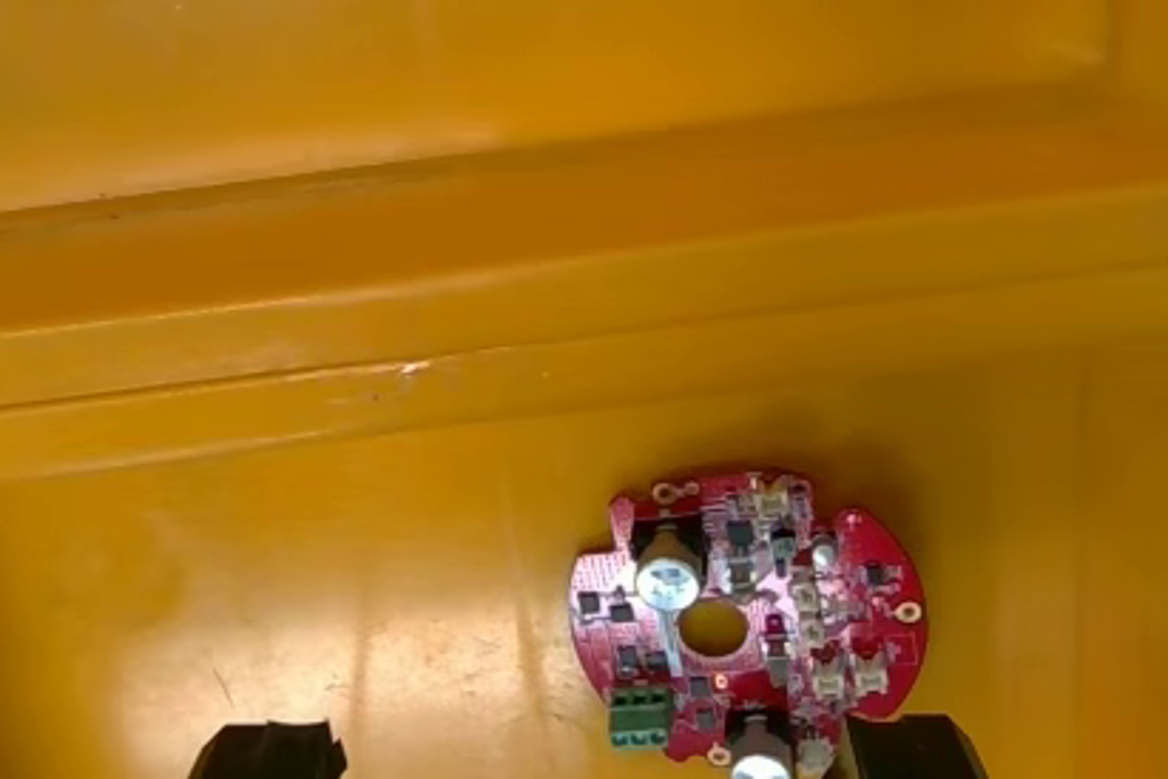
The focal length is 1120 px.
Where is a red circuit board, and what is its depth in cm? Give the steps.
Position in the image: (822, 618)
Edges: (576, 638), (919, 587)
Size in the image = √((919 - 576)² + (638 - 587)²) = 347 px
Physical size ≈ 8.9 cm
Depth = focal length · physical size / size in the image = 1120 · 8.9 / 347 = 28.7 cm
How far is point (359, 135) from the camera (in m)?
0.253
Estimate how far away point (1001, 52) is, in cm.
25.3
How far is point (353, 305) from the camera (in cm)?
19.9
